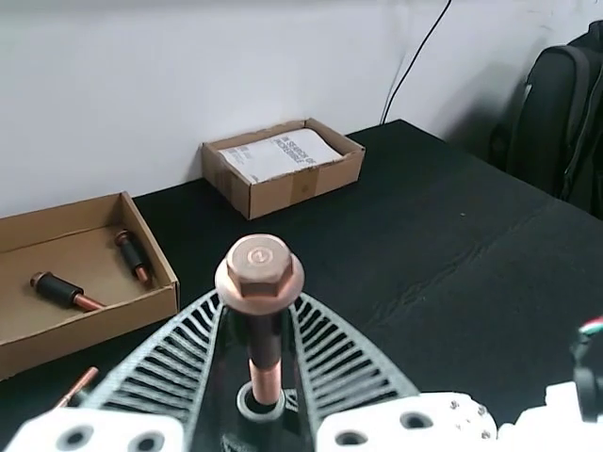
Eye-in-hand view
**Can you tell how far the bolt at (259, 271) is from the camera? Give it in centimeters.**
10.5 cm.

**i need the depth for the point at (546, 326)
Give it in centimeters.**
43.9 cm.

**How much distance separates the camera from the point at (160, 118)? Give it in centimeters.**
49.2 cm.

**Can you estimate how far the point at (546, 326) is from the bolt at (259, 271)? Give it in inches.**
17.3 in.

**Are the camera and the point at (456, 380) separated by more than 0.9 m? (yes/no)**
No.

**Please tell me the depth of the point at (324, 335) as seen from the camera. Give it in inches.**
4.0 in.

